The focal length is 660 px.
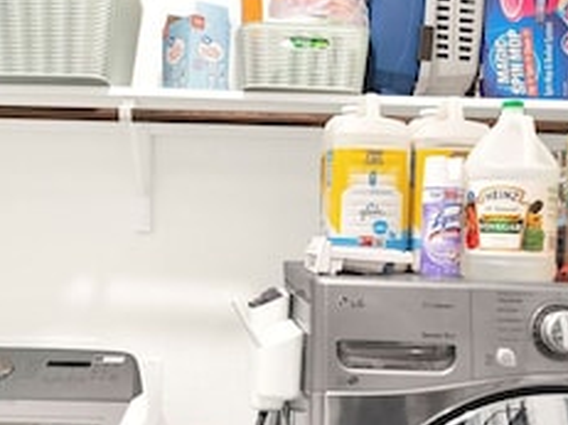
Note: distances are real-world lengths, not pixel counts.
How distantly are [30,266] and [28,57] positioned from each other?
676mm

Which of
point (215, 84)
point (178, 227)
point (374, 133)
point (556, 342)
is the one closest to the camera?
point (556, 342)

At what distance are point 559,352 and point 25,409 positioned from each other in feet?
3.51

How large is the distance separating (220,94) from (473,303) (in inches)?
29.5

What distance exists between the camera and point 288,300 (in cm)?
135

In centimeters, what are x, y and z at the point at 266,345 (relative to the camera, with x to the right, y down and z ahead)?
(-3, 24, 117)

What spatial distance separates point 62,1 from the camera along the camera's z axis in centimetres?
142

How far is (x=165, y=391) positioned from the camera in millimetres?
1849

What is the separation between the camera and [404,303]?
1.08m

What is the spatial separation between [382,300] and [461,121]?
453 mm

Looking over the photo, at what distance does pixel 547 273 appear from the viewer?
3.96 ft

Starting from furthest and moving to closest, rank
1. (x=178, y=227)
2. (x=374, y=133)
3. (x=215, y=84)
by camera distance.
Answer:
(x=178, y=227) > (x=215, y=84) > (x=374, y=133)

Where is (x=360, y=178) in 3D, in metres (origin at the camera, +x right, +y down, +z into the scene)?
(0.14, -0.06, 1.28)

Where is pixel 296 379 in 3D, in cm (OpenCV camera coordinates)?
(2, 30, 116)

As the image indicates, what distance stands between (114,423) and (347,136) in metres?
0.75

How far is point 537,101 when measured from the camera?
155 centimetres

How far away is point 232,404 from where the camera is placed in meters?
1.86

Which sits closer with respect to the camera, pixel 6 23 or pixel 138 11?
pixel 6 23

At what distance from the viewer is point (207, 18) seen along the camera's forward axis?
161cm

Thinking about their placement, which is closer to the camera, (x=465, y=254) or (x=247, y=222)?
(x=465, y=254)

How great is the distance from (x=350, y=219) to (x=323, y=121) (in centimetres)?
45

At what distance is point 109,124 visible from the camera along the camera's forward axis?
1645 millimetres

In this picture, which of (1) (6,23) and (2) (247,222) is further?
(2) (247,222)
